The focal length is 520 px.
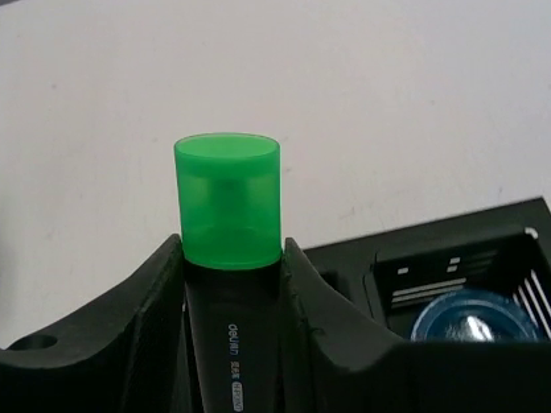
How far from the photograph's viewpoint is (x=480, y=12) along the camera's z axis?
1.505ft

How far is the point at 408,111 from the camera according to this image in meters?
0.429

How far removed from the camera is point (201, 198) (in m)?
0.123

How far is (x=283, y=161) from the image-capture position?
429 millimetres

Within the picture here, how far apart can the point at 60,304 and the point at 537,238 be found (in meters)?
0.342

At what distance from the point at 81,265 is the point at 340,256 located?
25.7cm

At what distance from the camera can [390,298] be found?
27.5cm

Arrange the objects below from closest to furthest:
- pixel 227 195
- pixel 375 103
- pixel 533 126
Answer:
pixel 227 195
pixel 533 126
pixel 375 103

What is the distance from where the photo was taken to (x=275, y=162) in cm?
12.7

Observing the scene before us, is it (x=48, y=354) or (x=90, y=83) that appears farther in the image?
(x=90, y=83)

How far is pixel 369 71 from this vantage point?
0.453 m

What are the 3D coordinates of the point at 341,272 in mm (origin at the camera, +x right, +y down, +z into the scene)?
(31, 31, 244)

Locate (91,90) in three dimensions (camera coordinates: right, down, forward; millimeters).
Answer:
(-183, -116, 505)

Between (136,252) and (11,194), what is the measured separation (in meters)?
0.148

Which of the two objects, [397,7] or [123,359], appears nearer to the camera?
[123,359]

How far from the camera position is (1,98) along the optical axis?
1.718 feet

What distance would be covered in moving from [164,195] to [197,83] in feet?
0.392

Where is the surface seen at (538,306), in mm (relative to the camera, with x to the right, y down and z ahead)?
(123, 47, 248)

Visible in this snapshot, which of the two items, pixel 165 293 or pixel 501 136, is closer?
pixel 165 293

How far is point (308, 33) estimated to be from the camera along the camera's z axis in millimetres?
486

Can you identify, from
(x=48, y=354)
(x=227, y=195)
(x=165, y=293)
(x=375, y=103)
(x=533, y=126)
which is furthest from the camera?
(x=375, y=103)

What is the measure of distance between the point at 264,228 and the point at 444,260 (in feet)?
0.487

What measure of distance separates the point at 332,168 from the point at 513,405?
0.390 metres
